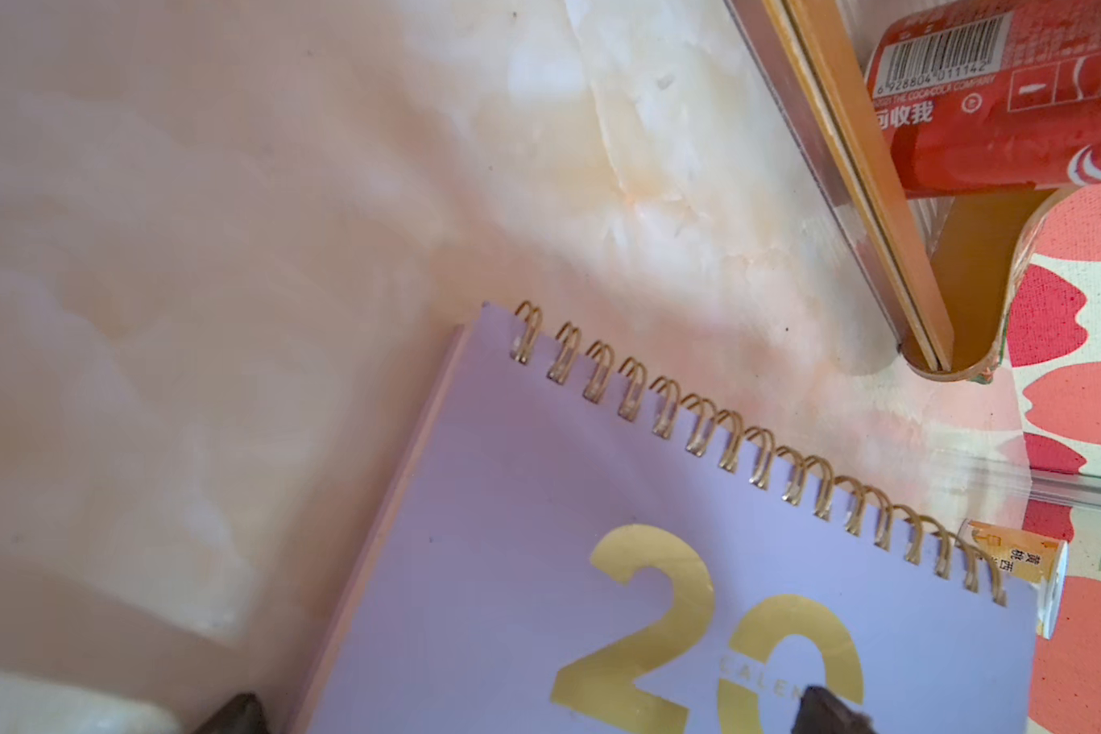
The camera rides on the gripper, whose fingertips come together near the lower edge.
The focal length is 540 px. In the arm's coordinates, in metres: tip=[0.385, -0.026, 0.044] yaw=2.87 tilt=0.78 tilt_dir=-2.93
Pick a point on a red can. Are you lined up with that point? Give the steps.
Red can: pixel (1098, 61)
Spot straight below the gripper: (483, 684)
Error right in the image: about 0.185 m
Error up in the image: about 0.138 m
Image right, in the arm's axes = (cos(yaw), sin(yaw)) = (cos(2.87), sin(2.87)) = (-0.963, 0.268)
Image up, in the arm's axes = (-sin(yaw), cos(yaw)) = (-0.268, -0.963)
Move = error right * image right + error up * image up = 0.185 * (-0.963, 0.268) + 0.138 * (-0.268, -0.963) = (-0.215, -0.083) m
Target = tip + move = (0.385, -0.026) + (-0.215, -0.083) = (0.170, -0.109) m
Distance to move = sqrt((-0.215)^2 + (-0.083)^2) = 0.230 m
Lined up (within 0.02 m)? 0.230 >= 0.02, so no
